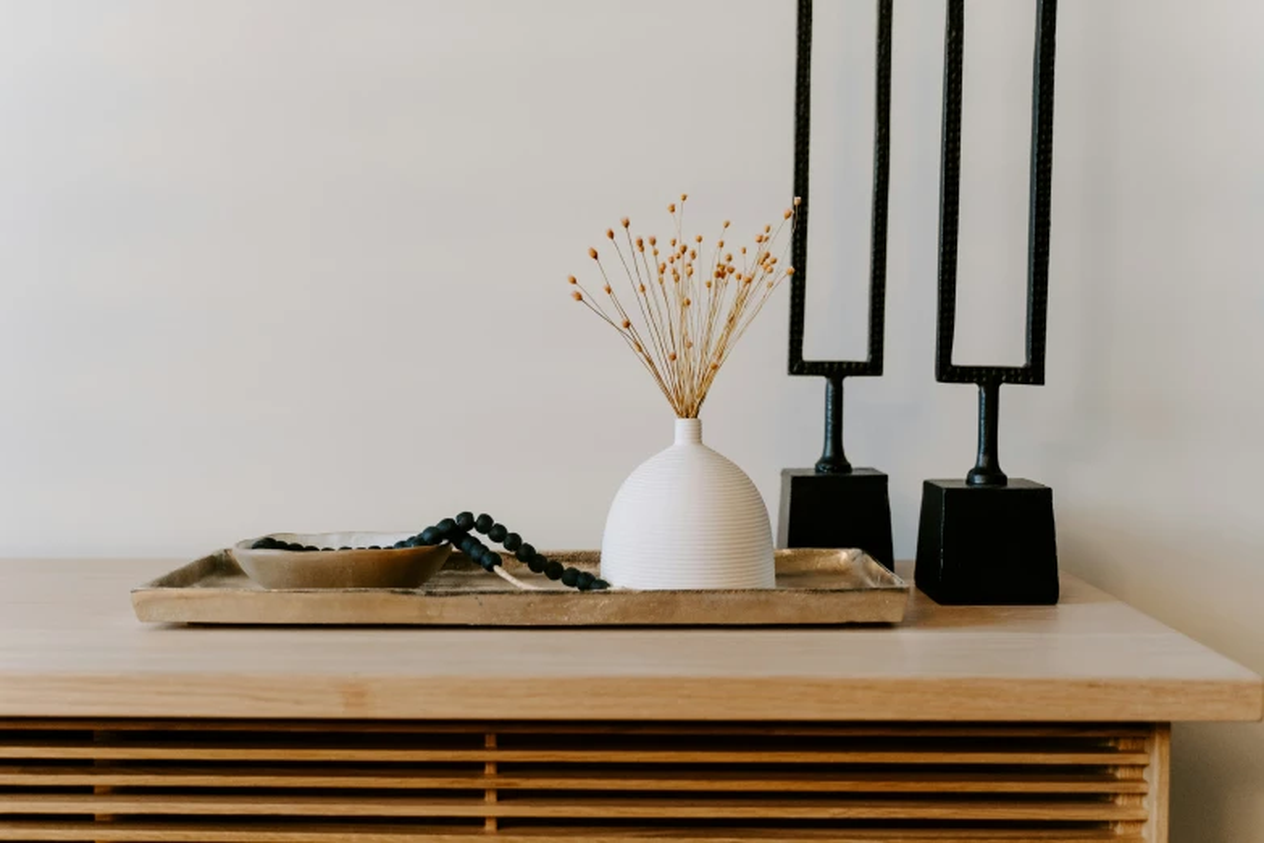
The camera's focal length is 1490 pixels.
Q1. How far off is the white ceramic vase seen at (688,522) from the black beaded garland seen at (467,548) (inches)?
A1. Best guess: 7.3 inches.

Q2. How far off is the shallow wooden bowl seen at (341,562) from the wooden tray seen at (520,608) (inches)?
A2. Best guess: 5.8 inches.

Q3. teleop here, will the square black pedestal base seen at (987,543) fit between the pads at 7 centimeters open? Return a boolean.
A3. False

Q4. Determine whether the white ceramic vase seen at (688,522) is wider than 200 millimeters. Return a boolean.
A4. False

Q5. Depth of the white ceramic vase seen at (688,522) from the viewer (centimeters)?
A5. About 109.5 centimeters from the camera.

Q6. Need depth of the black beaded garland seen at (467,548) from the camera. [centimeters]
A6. 116.8 centimeters or so.

